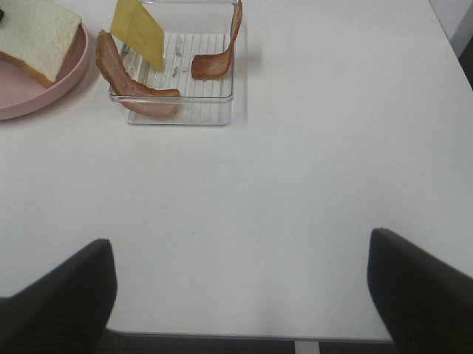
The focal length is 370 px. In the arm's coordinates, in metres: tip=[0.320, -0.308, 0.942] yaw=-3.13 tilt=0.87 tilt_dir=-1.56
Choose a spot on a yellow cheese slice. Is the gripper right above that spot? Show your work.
Yellow cheese slice: at (135, 27)
Going straight down, the gripper lands at: (228, 325)
Offset right in the picture ≈ -0.114 m
Offset up in the picture ≈ 0.334 m
Picture right, in the arm's axes = (cos(yaw), sin(yaw)) = (cos(-3.13), sin(-3.13)) = (-1.000, -0.012)
Picture up, in the arm's axes = (-sin(yaw), cos(yaw)) = (0.012, -1.000)
Move = offset right × picture right + offset up × picture up = -0.114 × (-1.000, -0.012) + 0.334 × (0.012, -1.000) = (0.118, -0.333) m
Goal = tip + move = (0.320, -0.308) + (0.118, -0.333) = (0.438, -0.641) m
Length of the move = √(0.118² + (-0.333)²) = 0.353 m
Lined up (within 0.02 m)? 0.353 ≥ 0.02, so no
